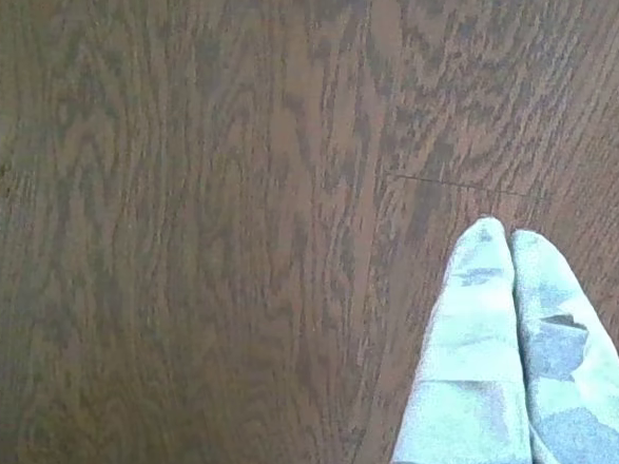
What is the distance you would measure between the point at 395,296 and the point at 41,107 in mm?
306

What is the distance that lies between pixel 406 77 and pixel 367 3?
6.1 cm

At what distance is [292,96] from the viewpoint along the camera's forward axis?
539 millimetres

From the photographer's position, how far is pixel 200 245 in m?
0.56

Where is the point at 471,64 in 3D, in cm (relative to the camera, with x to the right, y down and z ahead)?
(12.4, -12.7, 51.4)

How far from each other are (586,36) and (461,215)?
0.17 metres

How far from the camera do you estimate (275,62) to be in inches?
21.19

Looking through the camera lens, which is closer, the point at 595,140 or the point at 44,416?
the point at 595,140

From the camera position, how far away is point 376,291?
54.3 centimetres

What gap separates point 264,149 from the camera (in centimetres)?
54.6

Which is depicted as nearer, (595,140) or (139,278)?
(595,140)

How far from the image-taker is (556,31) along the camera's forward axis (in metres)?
0.50

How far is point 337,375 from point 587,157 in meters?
0.27

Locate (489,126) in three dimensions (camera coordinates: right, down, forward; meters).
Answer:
(0.140, -0.082, 0.517)

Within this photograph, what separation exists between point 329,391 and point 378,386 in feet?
0.13

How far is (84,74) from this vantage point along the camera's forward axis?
563mm

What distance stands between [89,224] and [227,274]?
0.11 metres

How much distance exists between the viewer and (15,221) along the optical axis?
0.58 m

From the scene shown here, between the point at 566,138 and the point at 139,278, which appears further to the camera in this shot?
the point at 139,278

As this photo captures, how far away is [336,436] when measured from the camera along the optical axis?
559 millimetres

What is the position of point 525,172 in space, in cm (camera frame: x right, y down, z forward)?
(16.9, -4.7, 51.6)
